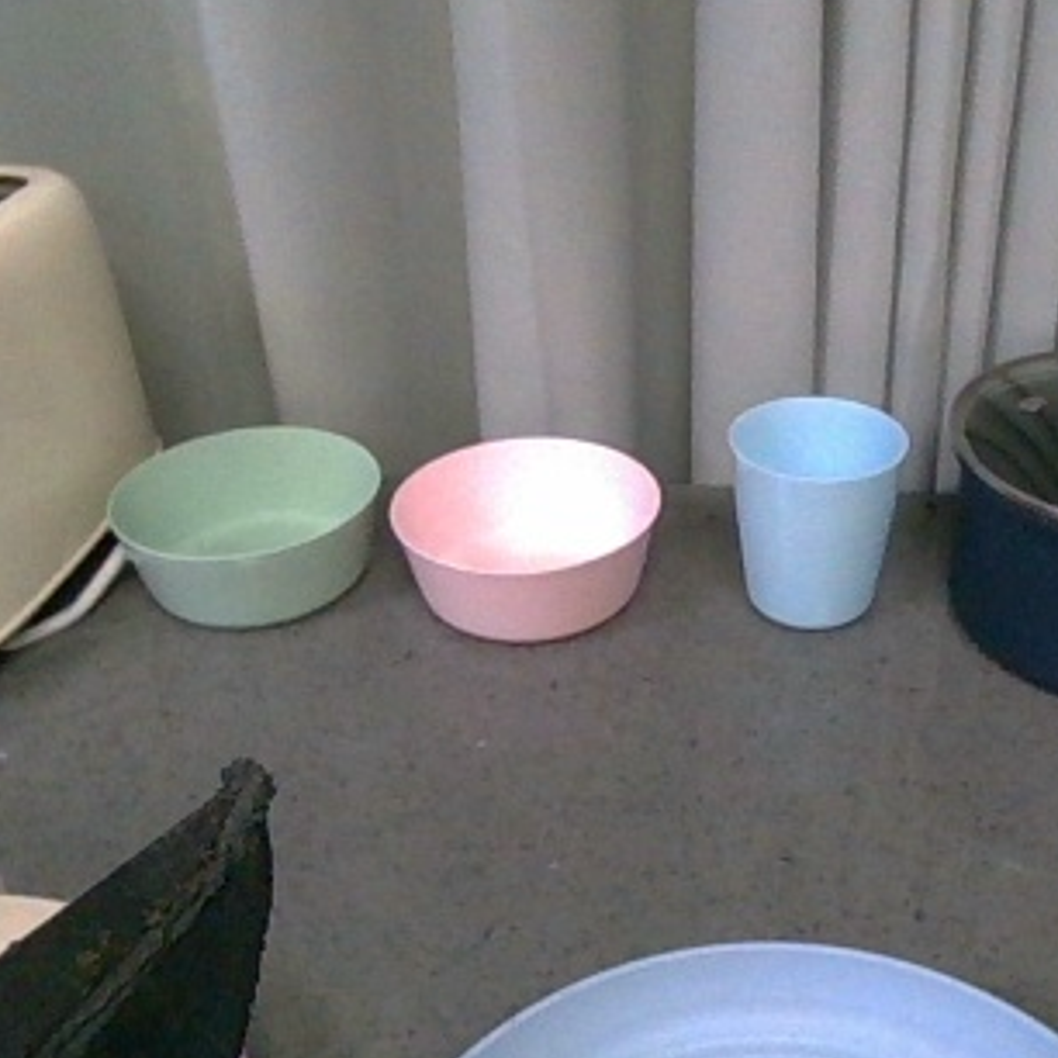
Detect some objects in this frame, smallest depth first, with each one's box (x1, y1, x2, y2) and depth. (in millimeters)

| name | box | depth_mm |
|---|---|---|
| light blue cup | [730, 398, 909, 629] | 549 |
| pink bowl | [391, 439, 660, 643] | 642 |
| green bowl | [107, 425, 380, 629] | 655 |

